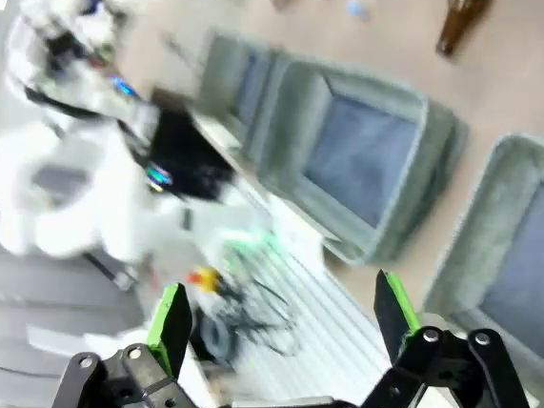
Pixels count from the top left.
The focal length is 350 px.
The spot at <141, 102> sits 172 cm from the camera.
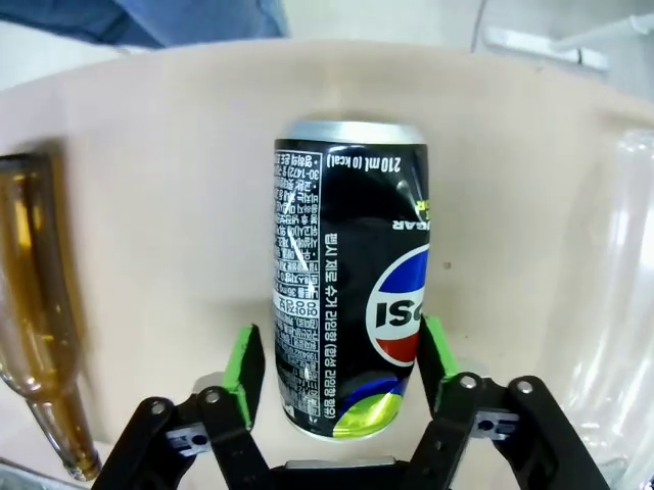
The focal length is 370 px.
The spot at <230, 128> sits 15 cm from the camera.
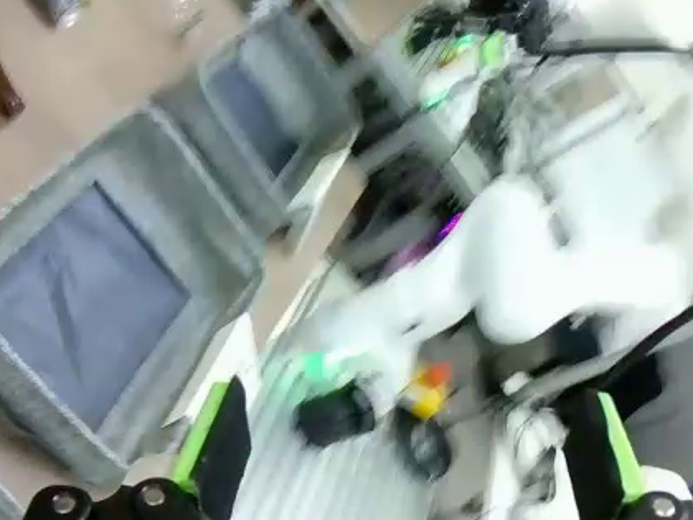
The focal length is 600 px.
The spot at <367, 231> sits 224 cm from the camera.
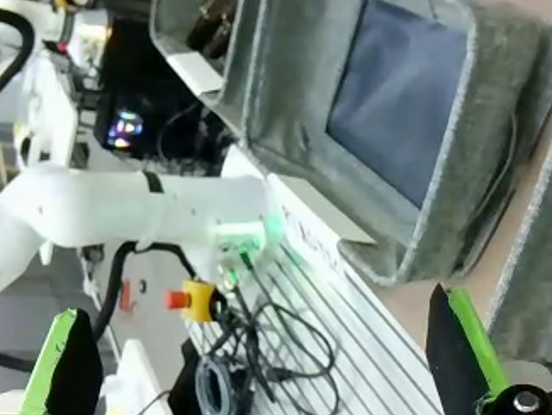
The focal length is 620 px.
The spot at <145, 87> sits 225 cm from the camera.
